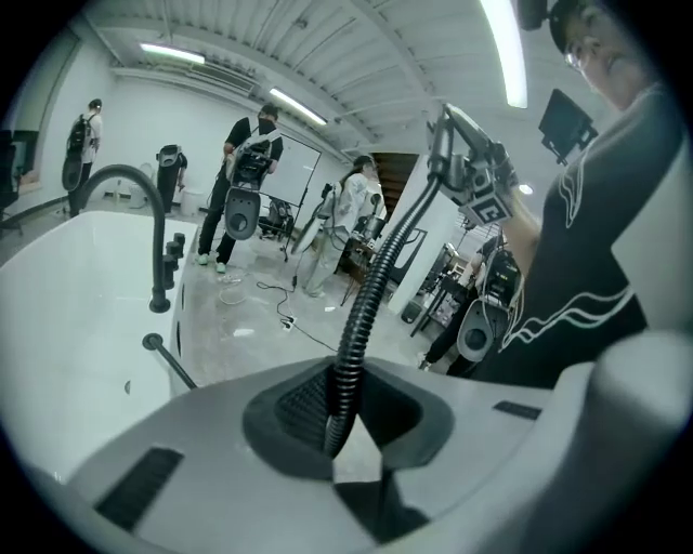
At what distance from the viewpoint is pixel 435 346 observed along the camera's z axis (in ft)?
4.28

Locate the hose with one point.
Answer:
(373,291)

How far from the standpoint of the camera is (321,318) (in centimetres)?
145.7

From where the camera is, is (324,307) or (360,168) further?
(324,307)

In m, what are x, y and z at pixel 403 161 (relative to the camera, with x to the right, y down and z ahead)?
(1.222, -2.424, 2.907)

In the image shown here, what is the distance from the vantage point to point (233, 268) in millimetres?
1519

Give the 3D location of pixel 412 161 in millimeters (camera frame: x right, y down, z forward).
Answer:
(1336, -2309, 2736)

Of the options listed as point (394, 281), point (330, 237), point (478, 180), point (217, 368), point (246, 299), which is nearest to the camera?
point (478, 180)

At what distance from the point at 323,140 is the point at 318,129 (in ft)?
0.95

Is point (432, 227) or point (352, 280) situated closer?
point (432, 227)

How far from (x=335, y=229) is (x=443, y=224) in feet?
4.84

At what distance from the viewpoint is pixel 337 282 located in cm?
242.2

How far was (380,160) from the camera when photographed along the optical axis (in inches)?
129.70

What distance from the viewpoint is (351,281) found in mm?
2714

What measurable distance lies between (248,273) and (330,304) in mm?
944

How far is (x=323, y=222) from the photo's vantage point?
1.47 metres

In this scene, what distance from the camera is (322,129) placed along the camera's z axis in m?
3.04

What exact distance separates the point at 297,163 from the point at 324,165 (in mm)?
2268
